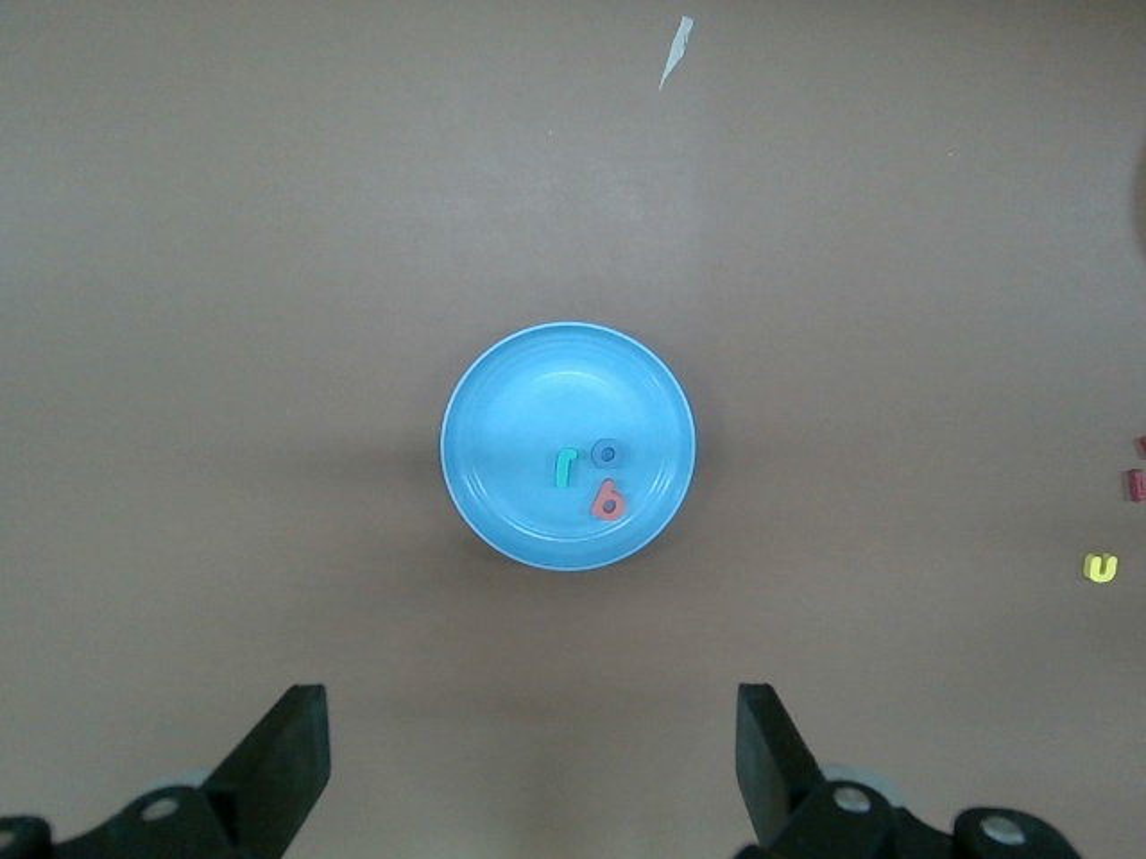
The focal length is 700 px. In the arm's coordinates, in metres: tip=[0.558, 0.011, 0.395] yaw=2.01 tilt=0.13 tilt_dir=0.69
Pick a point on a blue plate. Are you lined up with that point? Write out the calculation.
Blue plate: pixel (566, 428)
Going straight down, the gripper lands at: (549, 410)
Offset right in the picture ≈ 0.013 m
Offset up in the picture ≈ -0.015 m
Picture right, in the arm's axes = (cos(yaw), sin(yaw)) = (cos(2.01), sin(2.01)) = (-0.425, 0.905)
Picture up, in the arm's axes = (-sin(yaw), cos(yaw)) = (-0.905, -0.425)
Move = offset right · picture right + offset up · picture up = 0.013 · (-0.425, 0.905) + (-0.015) · (-0.905, -0.425) = (0.008, 0.018) m
Goal = tip + move = (0.558, 0.011) + (0.008, 0.018) = (0.566, 0.029) m
Length of the move = √(0.008² + 0.018²) = 0.01970 m
Lined up (within 0.02 m)? 0.01970 < 0.02, so yes
